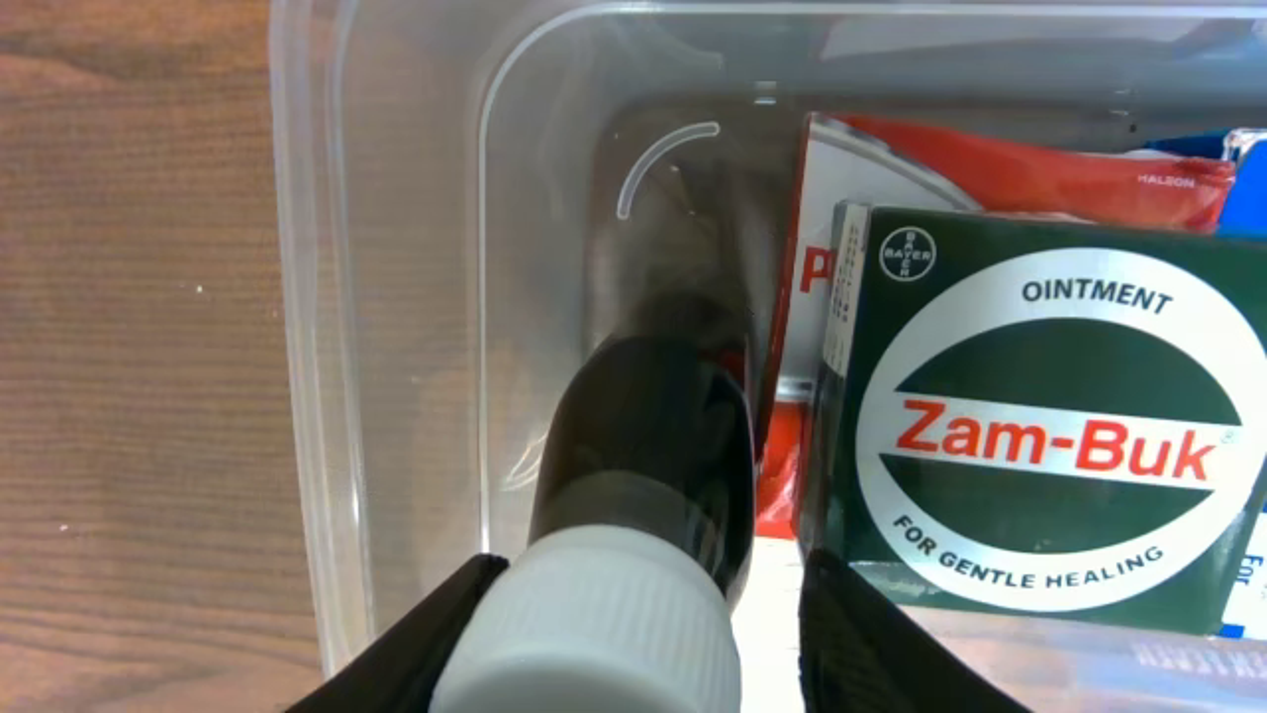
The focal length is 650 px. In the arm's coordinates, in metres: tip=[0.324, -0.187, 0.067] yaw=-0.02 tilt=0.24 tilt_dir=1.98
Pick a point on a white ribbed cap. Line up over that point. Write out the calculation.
White ribbed cap: pixel (596, 634)
Going straight down, the gripper lands at: (664, 419)
Gap right in the image: about 0.000 m
Gap up in the image: about 0.016 m (as if seen from straight overhead; perspective puts the point's pixel below the landing spot)
Image right, in the arm's axes = (cos(yaw), sin(yaw)) = (cos(-0.02), sin(-0.02)) = (1.000, -0.020)
Image up, in the arm's axes = (-sin(yaw), cos(yaw)) = (0.020, 1.000)
Move = gap right * image right + gap up * image up = 0.000 * (1.000, -0.020) + 0.016 * (0.020, 1.000) = (0.000, 0.016) m
Goal = tip + move = (0.324, -0.187) + (0.000, 0.016) = (0.324, -0.171) m
Distance to move = sqrt(0.000^2 + 0.016^2) = 0.016 m
Lined up before the move (within 0.02 m)? 0.016 < 0.02, so yes
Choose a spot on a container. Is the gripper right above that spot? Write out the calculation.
Container: pixel (499, 125)
Going straight down, the gripper lands at: (664, 419)
Gap right in the image: about -0.041 m
Gap up in the image: about 0.072 m
Image right, in the arm's axes = (cos(yaw), sin(yaw)) = (cos(-0.02), sin(-0.02)) = (1.000, -0.020)
Image up, in the arm's axes = (-sin(yaw), cos(yaw)) = (0.020, 1.000)
Move = gap right * image right + gap up * image up = -0.041 * (1.000, -0.020) + 0.072 * (0.020, 1.000) = (-0.040, 0.073) m
Goal = tip + move = (0.324, -0.187) + (-0.040, 0.073) = (0.284, -0.114) m
Distance to move = sqrt((-0.040)^2 + 0.073^2) = 0.083 m
Lined up (within 0.02 m)? 0.083 >= 0.02, so no
